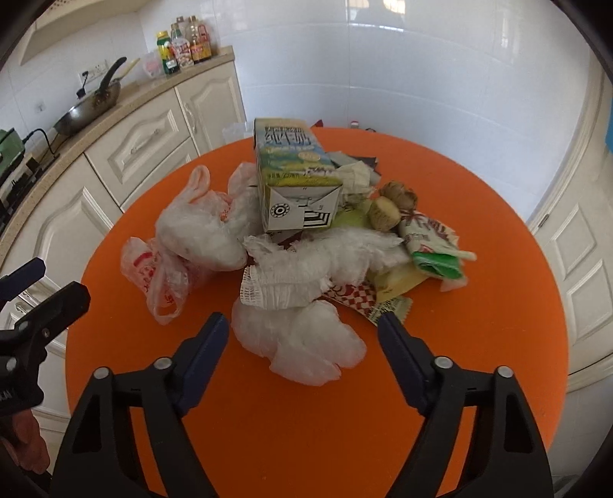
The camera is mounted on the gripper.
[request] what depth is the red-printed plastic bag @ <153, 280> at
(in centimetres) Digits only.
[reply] 15.1
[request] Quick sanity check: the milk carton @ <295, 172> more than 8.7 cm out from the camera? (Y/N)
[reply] Y
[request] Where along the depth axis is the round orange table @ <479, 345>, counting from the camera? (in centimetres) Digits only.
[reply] 13.4
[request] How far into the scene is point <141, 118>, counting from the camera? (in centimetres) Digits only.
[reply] 52.9
